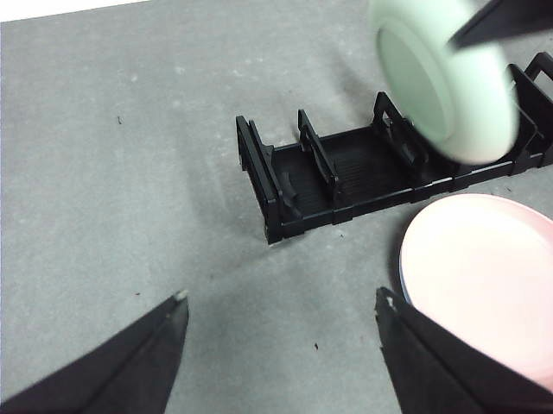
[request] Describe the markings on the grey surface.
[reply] Small scattered dark specks
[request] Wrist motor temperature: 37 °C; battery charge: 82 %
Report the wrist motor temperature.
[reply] The wrist motor temperature is 37 °C.
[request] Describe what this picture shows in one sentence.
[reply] A black slotted rack, a pale pink plate and a pale green dish are on or above a grey surface, with dark gripper fingers at the edges of the view.
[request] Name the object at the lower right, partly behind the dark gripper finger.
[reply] A pale pink plate
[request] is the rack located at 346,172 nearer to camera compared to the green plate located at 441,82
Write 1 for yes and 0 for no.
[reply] 0
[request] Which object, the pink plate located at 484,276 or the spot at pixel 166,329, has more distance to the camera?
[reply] the pink plate located at 484,276
